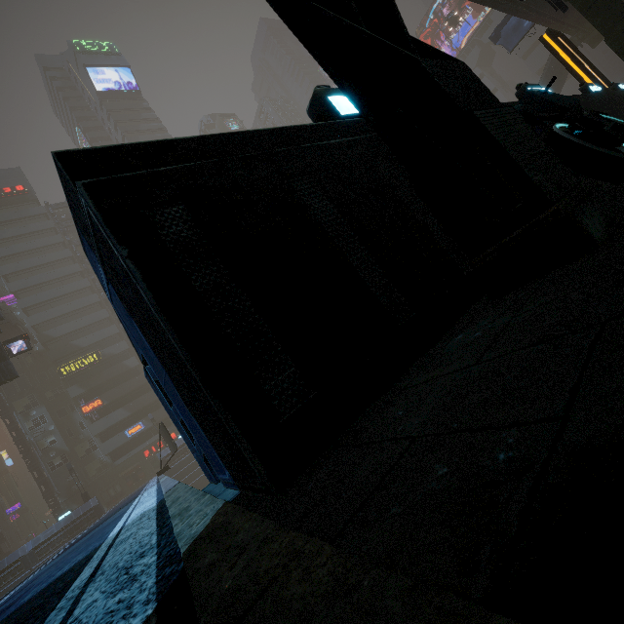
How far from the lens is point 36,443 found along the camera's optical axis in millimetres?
40156

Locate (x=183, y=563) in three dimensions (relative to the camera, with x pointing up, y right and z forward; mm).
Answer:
(-983, -502, 1222)

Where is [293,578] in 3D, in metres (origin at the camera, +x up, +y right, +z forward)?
(-0.56, -0.04, 0.65)

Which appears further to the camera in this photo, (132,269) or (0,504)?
(0,504)

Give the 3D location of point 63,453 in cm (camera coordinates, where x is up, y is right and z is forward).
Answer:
(-1860, -3253, 4091)

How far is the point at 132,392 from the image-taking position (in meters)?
45.8

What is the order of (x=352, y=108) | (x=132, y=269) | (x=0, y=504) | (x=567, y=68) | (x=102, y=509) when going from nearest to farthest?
(x=132, y=269) → (x=352, y=108) → (x=567, y=68) → (x=102, y=509) → (x=0, y=504)

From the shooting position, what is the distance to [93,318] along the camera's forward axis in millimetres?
47469

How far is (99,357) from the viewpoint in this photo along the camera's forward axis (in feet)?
149

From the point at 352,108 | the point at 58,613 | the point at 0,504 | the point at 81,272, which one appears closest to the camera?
the point at 58,613

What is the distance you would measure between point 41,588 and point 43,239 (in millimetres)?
61514

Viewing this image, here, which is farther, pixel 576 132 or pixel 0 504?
pixel 0 504

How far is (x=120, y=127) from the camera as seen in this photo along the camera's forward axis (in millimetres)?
62500

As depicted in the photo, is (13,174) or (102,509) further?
(13,174)

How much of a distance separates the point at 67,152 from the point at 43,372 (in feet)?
190

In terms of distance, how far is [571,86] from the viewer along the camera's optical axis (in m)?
79.4

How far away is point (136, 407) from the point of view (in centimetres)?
4500

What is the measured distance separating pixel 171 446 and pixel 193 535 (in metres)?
25.7

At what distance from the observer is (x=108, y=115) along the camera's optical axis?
63.7 metres

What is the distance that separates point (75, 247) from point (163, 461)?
134 ft

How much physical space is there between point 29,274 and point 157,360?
6136 cm

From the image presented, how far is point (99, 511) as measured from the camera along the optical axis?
32000mm

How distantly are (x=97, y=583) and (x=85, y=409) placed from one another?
5129 cm
